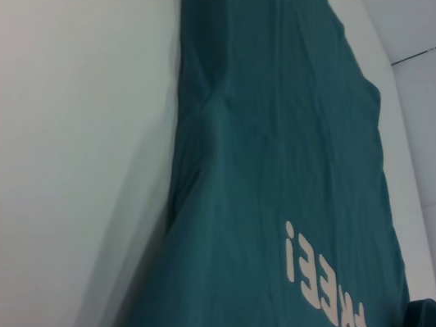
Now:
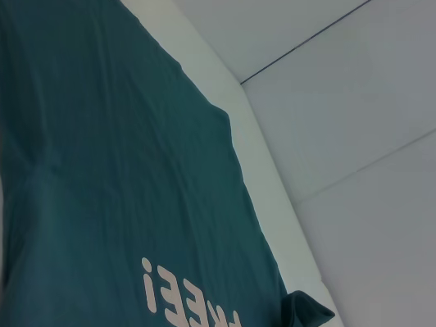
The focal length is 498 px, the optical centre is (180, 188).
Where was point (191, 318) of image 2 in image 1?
[322, 298]
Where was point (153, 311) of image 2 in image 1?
[291, 280]
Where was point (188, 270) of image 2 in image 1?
[325, 246]
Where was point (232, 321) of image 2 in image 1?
[357, 313]
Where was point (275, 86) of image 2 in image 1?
[432, 73]
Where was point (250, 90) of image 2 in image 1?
[399, 74]
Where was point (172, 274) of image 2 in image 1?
[311, 246]
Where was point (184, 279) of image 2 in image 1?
[320, 255]
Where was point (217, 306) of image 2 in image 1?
[346, 292]
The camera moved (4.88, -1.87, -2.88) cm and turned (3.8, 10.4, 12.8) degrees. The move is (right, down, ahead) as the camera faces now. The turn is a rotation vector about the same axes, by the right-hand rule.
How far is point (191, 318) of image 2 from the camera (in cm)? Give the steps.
Match in image 1: (322, 298)
Lens distortion: small
Corrected for the turn = (322, 298) rotated by (-3.8, -10.4, -12.8) degrees = (254, 304)
Parallax in x = 254 - 191 = 63 px
Pixels from centre = 254 - 180 = 74 px
Depth = (focal length * move right - pixels from centre * move ahead) / parallax = (498 * 4.88 - 74 * (-2.88)) / 63 = (2430.24 - (-213.12)) / 63 = 2643.36 / 63 = 42.0 cm
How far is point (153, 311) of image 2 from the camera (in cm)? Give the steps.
Match in image 1: (291, 280)
Lens distortion: small
Corrected for the turn = (291, 280) rotated by (-3.8, -10.4, -12.8) degrees = (221, 295)
Parallax in x = 221 - 153 = 68 px
Pixels from centre = 221 - 180 = 41 px
Depth = (focal length * move right - pixels from centre * move ahead) / parallax = (498 * 4.88 - 41 * (-2.88)) / 68 = (2430.24 - (-118.08)) / 68 = 2548.32 / 68 = 37.5 cm
